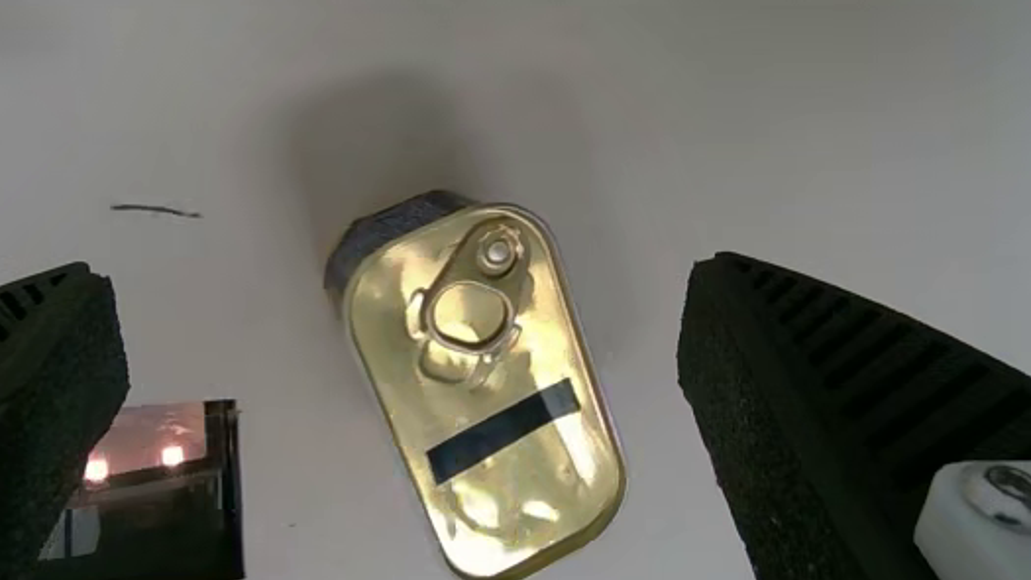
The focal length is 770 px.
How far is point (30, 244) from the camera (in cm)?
19.3
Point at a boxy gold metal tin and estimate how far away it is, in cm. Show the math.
Pixel: (462, 323)
Opposite edges: (394, 435), (586, 353)
Size in the image = √((586 - 394)² + (435 - 353)²) = 209 px
Physical size ≈ 4.8 cm
Distance from the camera = focal length · physical size / size in the image = 770 · 4.8 / 209 = 17.7 cm
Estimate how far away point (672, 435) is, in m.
0.261
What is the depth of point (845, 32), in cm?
25.0
